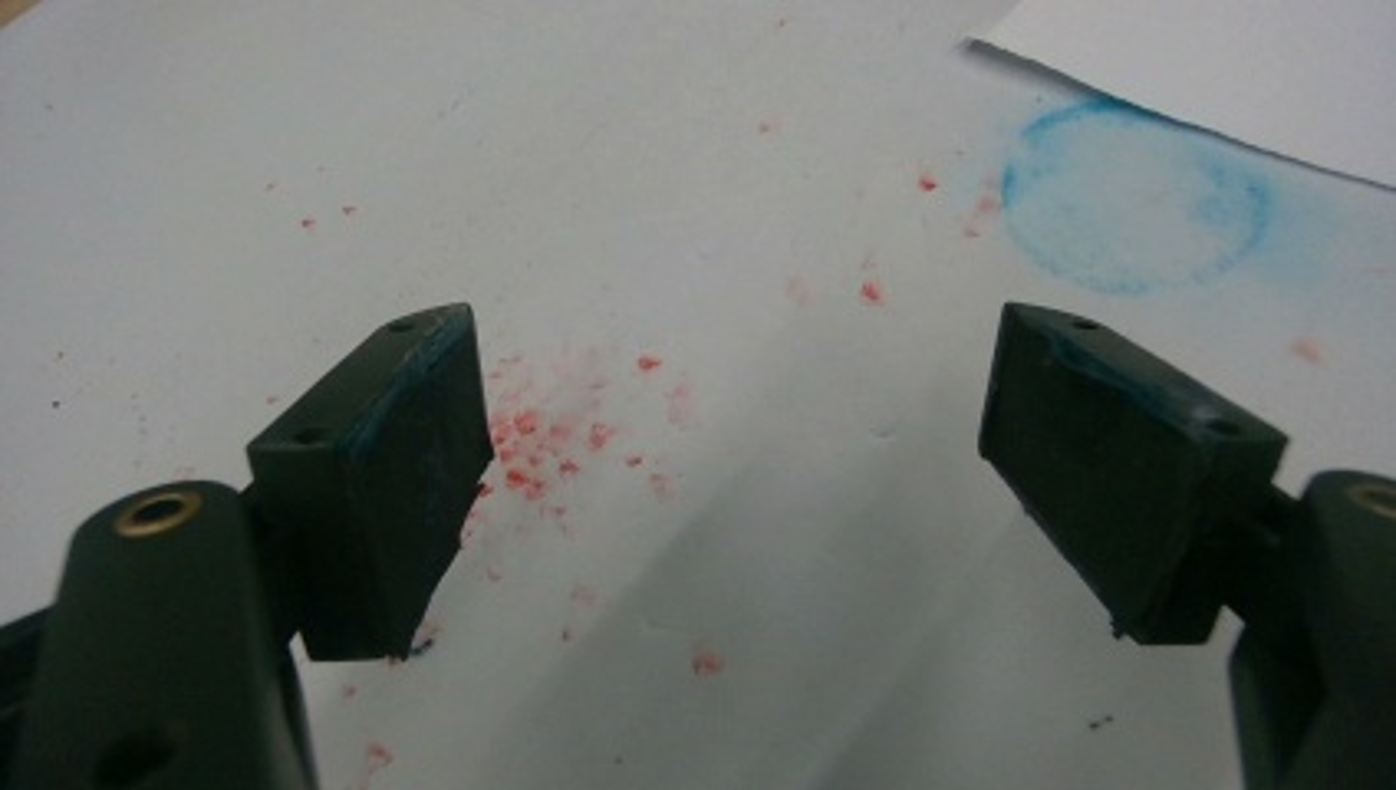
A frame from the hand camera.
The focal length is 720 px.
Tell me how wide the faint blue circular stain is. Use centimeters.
4.6
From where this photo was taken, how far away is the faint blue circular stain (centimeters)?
13.6
